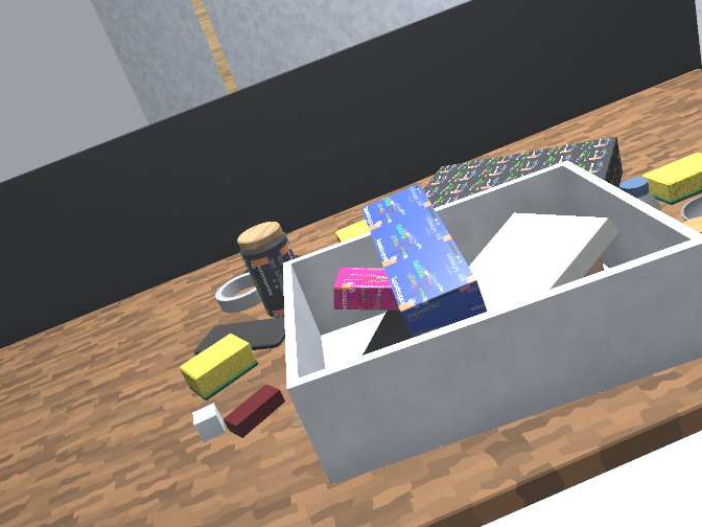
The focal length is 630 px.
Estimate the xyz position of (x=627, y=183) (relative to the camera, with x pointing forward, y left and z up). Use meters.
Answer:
(0.752, -0.325, 0.094)

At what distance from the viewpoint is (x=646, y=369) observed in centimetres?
61.0

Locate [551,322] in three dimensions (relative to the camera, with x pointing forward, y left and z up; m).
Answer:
(0.578, -0.181, -0.054)

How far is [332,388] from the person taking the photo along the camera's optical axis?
580 mm

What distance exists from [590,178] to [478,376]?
0.32 meters

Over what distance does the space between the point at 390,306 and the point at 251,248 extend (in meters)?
0.28

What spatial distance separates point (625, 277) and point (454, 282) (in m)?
0.15

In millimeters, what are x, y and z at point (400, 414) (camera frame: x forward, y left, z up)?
(599, -47, -143)

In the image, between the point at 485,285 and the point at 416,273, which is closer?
the point at 416,273

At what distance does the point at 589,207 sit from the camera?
78.9 centimetres

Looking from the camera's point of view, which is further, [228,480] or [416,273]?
[228,480]

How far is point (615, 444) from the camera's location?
1.826ft

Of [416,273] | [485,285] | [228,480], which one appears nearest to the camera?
[416,273]

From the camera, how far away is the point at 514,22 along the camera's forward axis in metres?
1.27

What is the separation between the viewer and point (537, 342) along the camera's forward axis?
23.03 inches

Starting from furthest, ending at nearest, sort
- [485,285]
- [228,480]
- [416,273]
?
[485,285] → [228,480] → [416,273]

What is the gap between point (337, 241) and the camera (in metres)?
1.19

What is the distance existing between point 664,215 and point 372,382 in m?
0.33

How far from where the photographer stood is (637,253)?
69.8cm

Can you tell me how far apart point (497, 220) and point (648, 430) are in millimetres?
360

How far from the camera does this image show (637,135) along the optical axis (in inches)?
45.79

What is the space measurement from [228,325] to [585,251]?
574 millimetres
